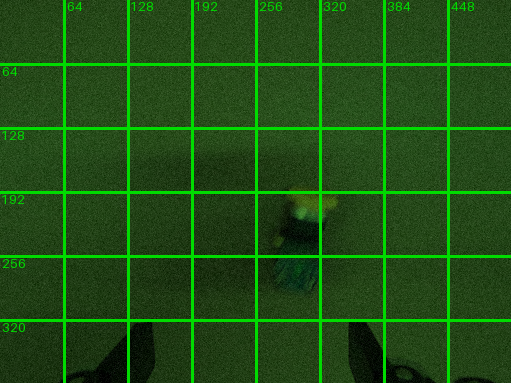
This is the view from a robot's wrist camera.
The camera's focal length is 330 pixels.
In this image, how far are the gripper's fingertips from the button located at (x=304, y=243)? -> The button located at (x=304, y=243) is 10.6 cm away.
